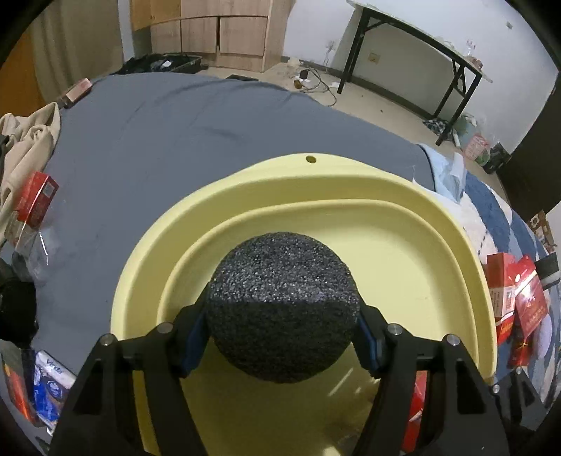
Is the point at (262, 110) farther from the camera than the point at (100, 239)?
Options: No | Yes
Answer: Yes
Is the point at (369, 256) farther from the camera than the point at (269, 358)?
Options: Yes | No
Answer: Yes
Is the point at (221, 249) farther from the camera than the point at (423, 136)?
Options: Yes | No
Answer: No
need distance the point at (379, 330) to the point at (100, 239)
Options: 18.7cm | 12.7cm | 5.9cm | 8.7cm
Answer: 18.7cm
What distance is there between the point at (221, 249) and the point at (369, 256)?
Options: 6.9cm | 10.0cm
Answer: 10.0cm
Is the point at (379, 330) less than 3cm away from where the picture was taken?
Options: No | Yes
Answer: No
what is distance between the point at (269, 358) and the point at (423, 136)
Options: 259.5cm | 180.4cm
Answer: 180.4cm
